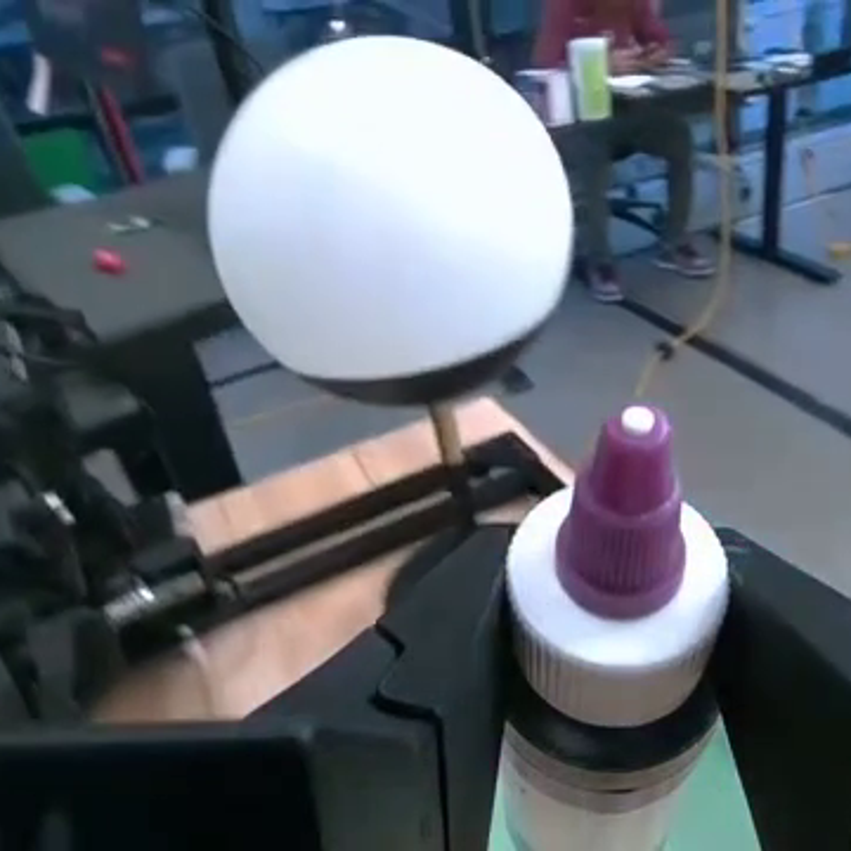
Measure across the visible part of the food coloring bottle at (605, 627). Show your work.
Physical size ≈ 2.3 cm
Edges: (515, 626), (718, 630)
Apparent size = √((718 - 515)² + (630 - 626)²) = 203 px
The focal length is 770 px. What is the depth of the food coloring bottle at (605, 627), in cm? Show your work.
Distance from the camera = focal length · physical size / apparent size = 770 · 2.3 / 203 = 8.7 cm
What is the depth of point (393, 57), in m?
0.378
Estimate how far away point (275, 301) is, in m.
0.393
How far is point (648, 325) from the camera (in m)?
2.871
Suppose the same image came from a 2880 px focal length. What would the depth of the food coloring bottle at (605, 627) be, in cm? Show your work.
Distance from the camera = focal length · physical size / apparent size = 2880 · 2.3 / 203 = 32.6 cm
